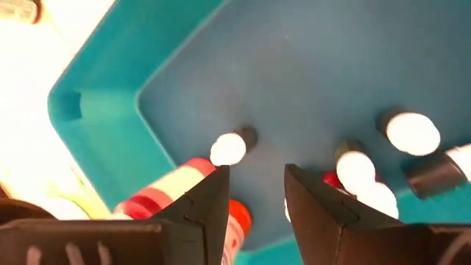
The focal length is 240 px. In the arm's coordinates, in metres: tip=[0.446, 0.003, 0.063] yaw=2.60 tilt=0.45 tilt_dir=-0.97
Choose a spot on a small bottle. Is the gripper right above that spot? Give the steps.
Small bottle: pixel (440, 174)
Spot straight below the gripper: (287, 149)
Gap right in the picture ≈ 0.082 m
Gap up in the picture ≈ -0.005 m
Picture right, in the arm's axes = (cos(yaw), sin(yaw)) = (cos(2.60), sin(2.60)) = (-0.857, 0.516)
Picture up, in the arm's axes = (-sin(yaw), cos(yaw)) = (-0.516, -0.857)
Move = gap right · picture right + gap up · picture up = 0.082 · (-0.857, 0.516) + (-0.005) · (-0.516, -0.857) = (-0.068, 0.047) m
New position = tip + move = (0.446, 0.003) + (-0.068, 0.047) = (0.378, 0.050) m
Length of the move = √((-0.068)² + 0.047²) = 0.083 m
Lined up (within 0.02 m)? 0.083 ≥ 0.02, so no
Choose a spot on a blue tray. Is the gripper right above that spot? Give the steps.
Blue tray: pixel (188, 69)
Spot straight below the gripper: (287, 149)
Gap right in the picture ≈ -0.073 m
Gap up in the picture ≈ 0.055 m
Picture right, in the arm's axes = (cos(yaw), sin(yaw)) = (cos(2.60), sin(2.60)) = (-0.857, 0.516)
Picture up, in the arm's axes = (-sin(yaw), cos(yaw)) = (-0.516, -0.857)
Move = gap right · picture right + gap up · picture up = -0.073 · (-0.857, 0.516) + 0.055 · (-0.516, -0.857) = (0.034, -0.085) m
New position = tip + move = (0.446, 0.003) + (0.034, -0.085) = (0.480, -0.082) m
Length of the move = √(0.034² + (-0.085)²) = 0.092 m
Lined up (within 0.02 m)? 0.092 ≥ 0.02, so no
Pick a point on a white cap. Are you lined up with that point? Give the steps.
White cap: pixel (413, 132)
Spot straight below the gripper: (287, 149)
Gap right in the picture ≈ 0.063 m
Gap up in the picture ≈ 0.020 m
Picture right, in the arm's axes = (cos(yaw), sin(yaw)) = (cos(2.60), sin(2.60)) = (-0.857, 0.516)
Picture up, in the arm's axes = (-sin(yaw), cos(yaw)) = (-0.516, -0.857)
Move = gap right · picture right + gap up · picture up = 0.063 · (-0.857, 0.516) + 0.020 · (-0.516, -0.857) = (-0.064, 0.015) m
New position = tip + move = (0.446, 0.003) + (-0.064, 0.015) = (0.382, 0.018) m
Length of the move = √((-0.064)² + 0.015²) = 0.066 m
Lined up (within 0.02 m)? 0.066 ≥ 0.02, so no
